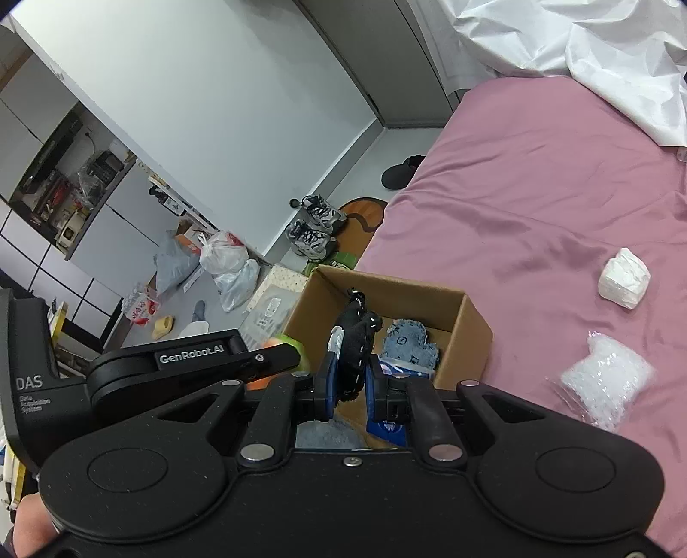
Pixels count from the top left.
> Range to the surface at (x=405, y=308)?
Its depth is about 287 millimeters.
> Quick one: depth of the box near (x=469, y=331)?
Around 211 millimeters.
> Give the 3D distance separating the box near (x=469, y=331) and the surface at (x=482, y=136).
Best guess: 333 millimeters.
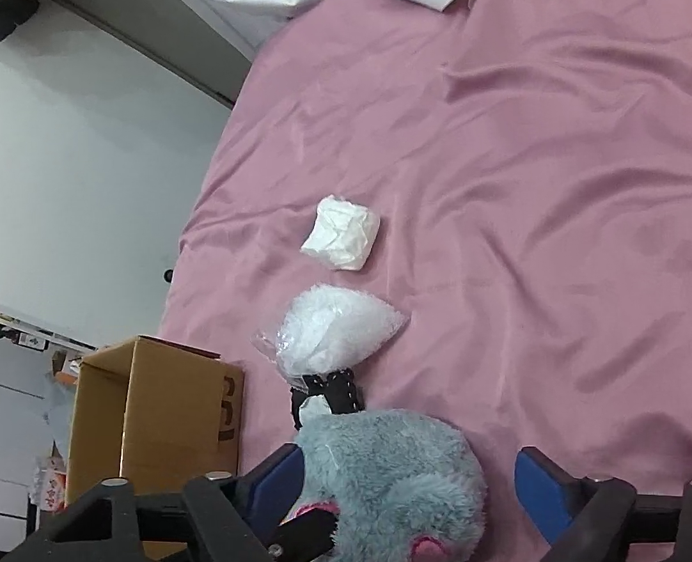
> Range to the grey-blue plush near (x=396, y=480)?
Its depth is about 148 millimeters.
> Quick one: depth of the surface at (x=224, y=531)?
Around 69 millimeters.
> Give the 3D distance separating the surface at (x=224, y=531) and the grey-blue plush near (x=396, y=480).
Best guess: 90 millimeters.
